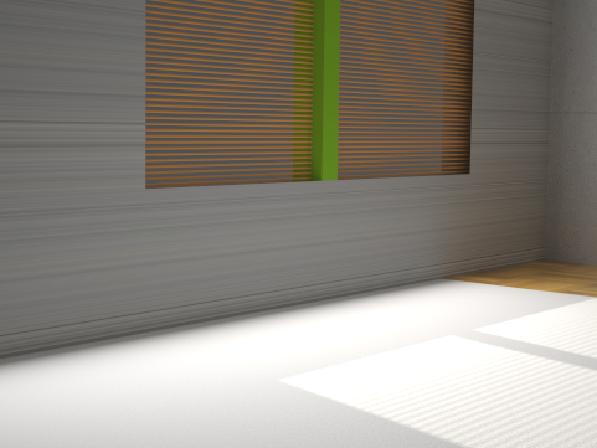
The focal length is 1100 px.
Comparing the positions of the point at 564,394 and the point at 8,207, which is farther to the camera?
the point at 8,207

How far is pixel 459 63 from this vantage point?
7.40 meters

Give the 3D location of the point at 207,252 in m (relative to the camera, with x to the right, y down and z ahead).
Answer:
(-0.44, 0.14, 5.39)

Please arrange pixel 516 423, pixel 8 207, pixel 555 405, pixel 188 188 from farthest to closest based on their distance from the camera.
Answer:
pixel 188 188
pixel 8 207
pixel 555 405
pixel 516 423

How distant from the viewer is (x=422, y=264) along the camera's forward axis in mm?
6822

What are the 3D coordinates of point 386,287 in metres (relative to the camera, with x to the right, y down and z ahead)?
(0.53, 0.38, 6.55)

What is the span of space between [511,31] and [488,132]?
0.74 metres

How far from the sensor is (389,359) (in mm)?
4579

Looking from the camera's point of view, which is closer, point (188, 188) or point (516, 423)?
point (516, 423)

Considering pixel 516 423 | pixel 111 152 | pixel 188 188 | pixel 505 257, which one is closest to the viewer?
pixel 516 423

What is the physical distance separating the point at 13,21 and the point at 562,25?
15.1ft

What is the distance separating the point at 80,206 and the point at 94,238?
0.54 ft

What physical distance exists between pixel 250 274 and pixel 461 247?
2.01 meters

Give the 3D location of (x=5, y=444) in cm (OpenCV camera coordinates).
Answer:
(-88, 66, 334)

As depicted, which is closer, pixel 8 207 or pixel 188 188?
pixel 8 207

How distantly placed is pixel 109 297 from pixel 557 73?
4.25 m

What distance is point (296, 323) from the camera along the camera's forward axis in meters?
5.39

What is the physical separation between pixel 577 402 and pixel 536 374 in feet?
1.47

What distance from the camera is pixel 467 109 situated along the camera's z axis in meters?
7.51

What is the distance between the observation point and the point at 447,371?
171 inches

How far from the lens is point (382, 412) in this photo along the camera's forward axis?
3729mm

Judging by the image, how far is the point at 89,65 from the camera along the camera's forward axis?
477 cm

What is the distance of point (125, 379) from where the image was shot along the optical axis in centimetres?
419
